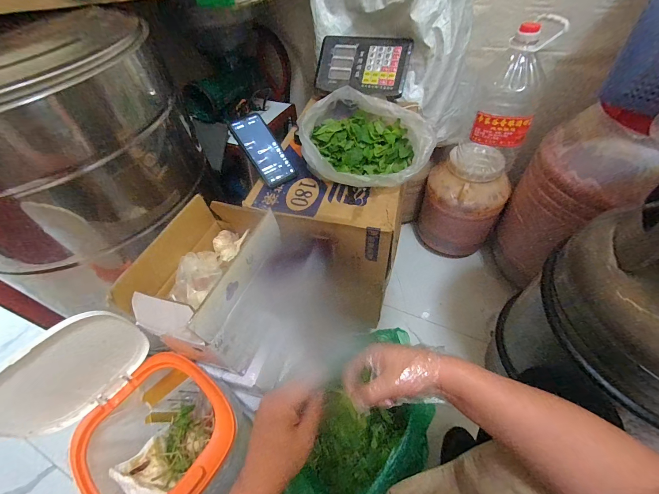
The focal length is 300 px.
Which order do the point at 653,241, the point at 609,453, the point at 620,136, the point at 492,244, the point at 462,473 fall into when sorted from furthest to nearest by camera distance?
the point at 492,244 → the point at 620,136 → the point at 462,473 → the point at 653,241 → the point at 609,453

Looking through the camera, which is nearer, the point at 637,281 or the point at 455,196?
the point at 637,281

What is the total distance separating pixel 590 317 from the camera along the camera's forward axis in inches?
18.78

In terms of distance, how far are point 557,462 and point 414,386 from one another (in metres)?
0.16

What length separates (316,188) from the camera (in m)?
0.64

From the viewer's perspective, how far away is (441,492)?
48.6cm

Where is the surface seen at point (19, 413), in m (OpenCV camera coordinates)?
(-0.451, 0.243, 0.435)

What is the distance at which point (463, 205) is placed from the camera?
3.005ft

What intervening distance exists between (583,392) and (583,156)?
1.647 feet

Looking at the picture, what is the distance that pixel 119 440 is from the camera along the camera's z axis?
0.59 metres

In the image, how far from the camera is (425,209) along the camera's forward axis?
1067 mm

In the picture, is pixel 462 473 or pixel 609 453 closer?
pixel 609 453

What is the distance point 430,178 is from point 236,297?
0.75 meters

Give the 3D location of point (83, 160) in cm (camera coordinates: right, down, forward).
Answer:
(-41.5, -14.7, 50.5)

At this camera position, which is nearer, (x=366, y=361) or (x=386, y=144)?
(x=366, y=361)

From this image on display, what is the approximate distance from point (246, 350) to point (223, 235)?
24.8cm

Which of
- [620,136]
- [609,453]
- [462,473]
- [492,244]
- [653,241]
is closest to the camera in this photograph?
[609,453]

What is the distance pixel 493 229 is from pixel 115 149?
1064 millimetres

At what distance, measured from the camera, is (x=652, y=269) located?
17.54 inches

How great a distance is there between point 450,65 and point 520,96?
0.20 metres

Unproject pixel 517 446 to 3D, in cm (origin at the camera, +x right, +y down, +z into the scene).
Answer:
(21.8, 23.2, 34.8)

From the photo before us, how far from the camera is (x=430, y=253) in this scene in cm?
116.6

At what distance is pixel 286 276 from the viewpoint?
65.4 cm
